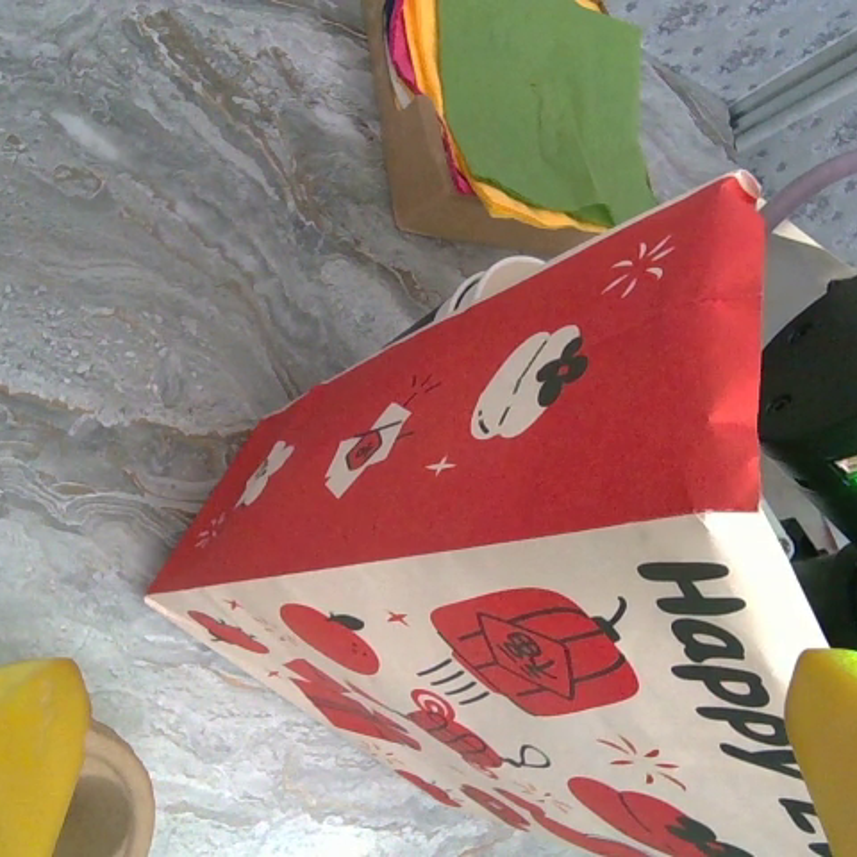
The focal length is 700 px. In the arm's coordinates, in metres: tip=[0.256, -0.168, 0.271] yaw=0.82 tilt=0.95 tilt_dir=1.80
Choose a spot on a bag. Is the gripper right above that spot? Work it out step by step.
Bag: at (495, 554)
Spot straight below the gripper: (55, 655)
Gap right in the picture ≈ 0.040 m
Gap up in the picture ≈ 0.024 m
Picture right, in the arm's axes = (cos(yaw), sin(yaw)) = (cos(0.82), sin(0.82)) = (0.682, 0.731)
Picture up, in the arm's axes = (-sin(yaw), cos(yaw)) = (-0.731, 0.682)
Move = gap right × picture right + gap up × picture up = 0.040 × (0.682, 0.731) + 0.024 × (-0.731, 0.682) = (0.010, 0.046) m
Target = tip + move = (0.256, -0.168) + (0.010, 0.046) = (0.266, -0.122) m
Length of the move = √(0.010² + 0.046²) = 0.047 m
Lined up (within 0.02 m)? 0.047 ≥ 0.02, so no
